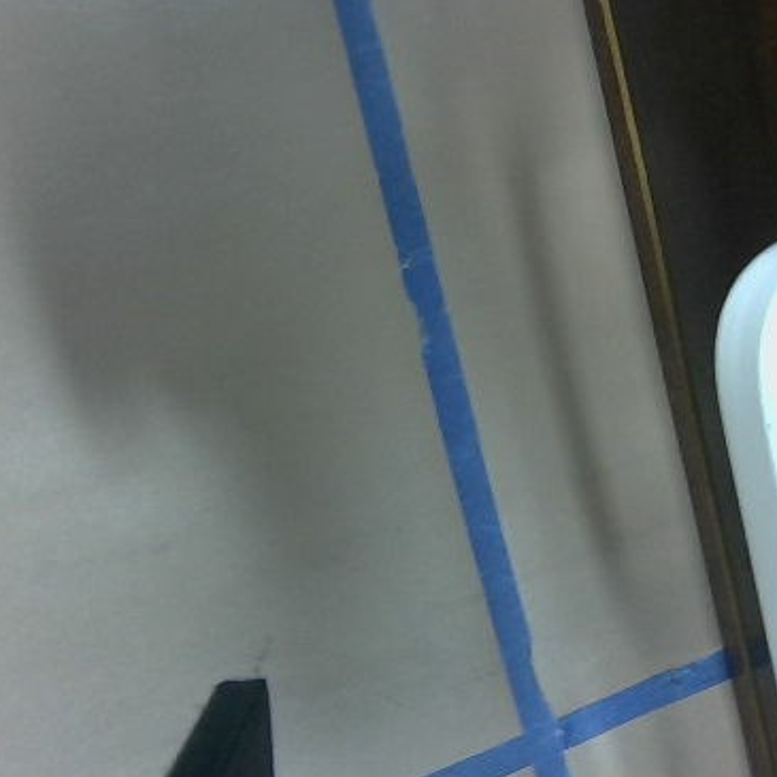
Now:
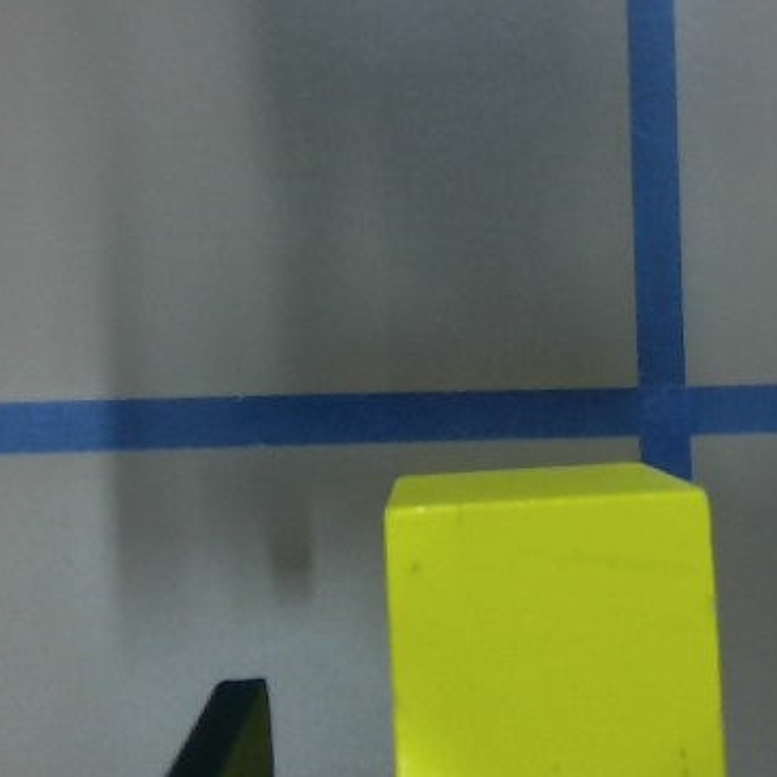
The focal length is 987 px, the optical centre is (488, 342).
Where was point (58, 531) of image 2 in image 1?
out of view
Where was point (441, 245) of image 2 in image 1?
out of view
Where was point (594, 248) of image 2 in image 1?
out of view
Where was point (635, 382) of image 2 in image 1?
out of view
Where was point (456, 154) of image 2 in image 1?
out of view
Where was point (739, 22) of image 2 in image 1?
out of view
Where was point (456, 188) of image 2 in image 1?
out of view
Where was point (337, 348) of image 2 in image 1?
out of view
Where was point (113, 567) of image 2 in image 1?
out of view
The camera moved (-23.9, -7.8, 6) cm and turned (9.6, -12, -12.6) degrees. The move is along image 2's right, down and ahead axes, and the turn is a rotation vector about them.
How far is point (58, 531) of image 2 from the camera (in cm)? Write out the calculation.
Match in image 1: out of view, so can't triangulate
Depth ≈ 18.7 cm
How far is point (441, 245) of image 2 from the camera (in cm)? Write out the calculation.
Match in image 1: out of view, so can't triangulate
Depth ≈ 19.4 cm
